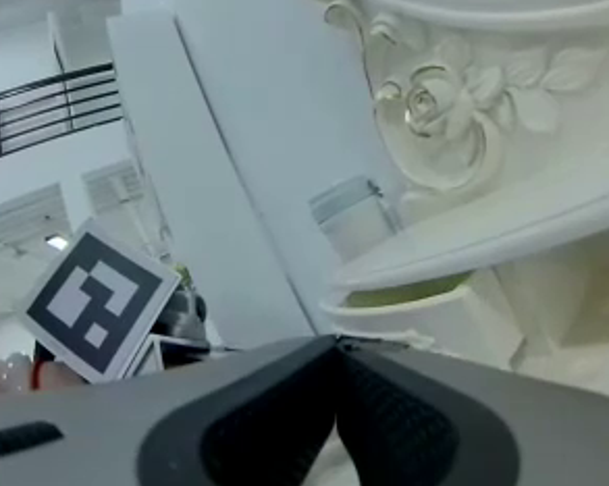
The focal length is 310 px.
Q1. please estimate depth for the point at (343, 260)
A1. Maybe 0.402 metres.

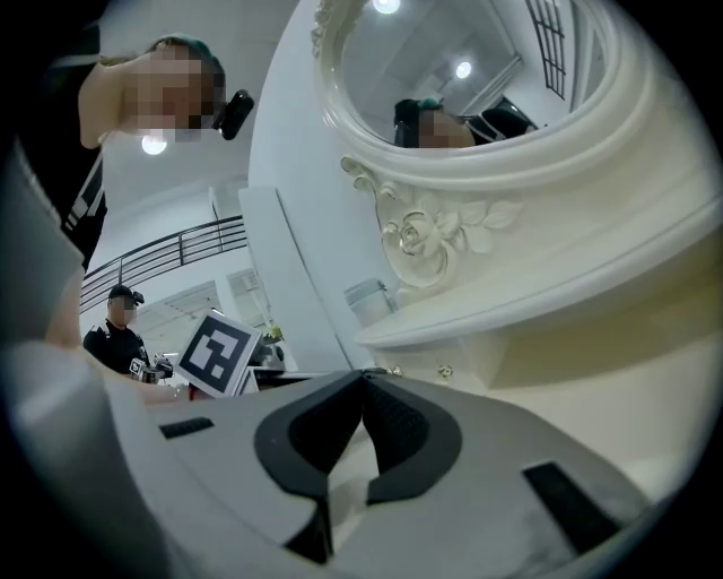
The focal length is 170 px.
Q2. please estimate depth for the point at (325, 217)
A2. Maybe 0.589 metres.

